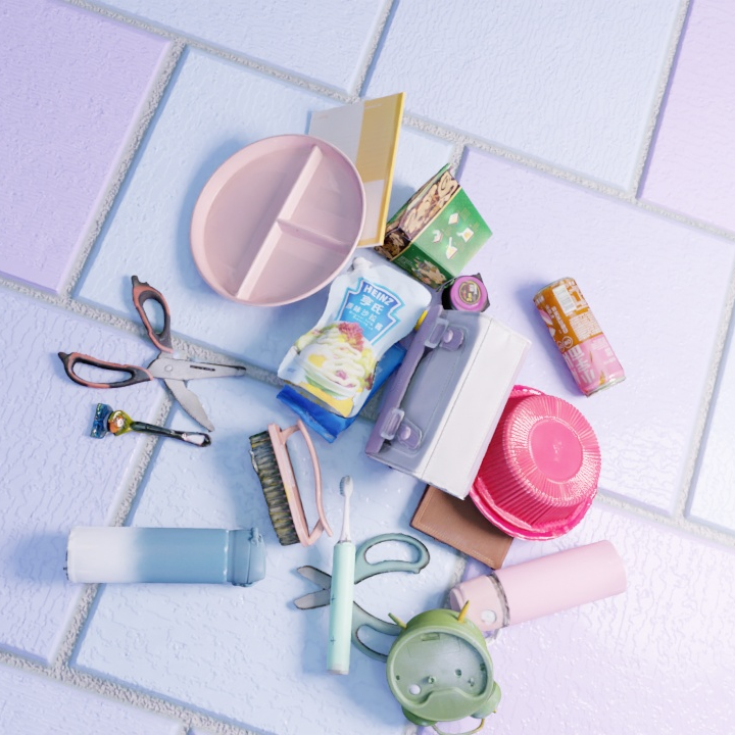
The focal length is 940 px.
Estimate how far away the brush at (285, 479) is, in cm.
109.0
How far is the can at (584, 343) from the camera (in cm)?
117.3
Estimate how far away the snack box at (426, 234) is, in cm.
116.7
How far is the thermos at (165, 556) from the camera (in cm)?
105.6
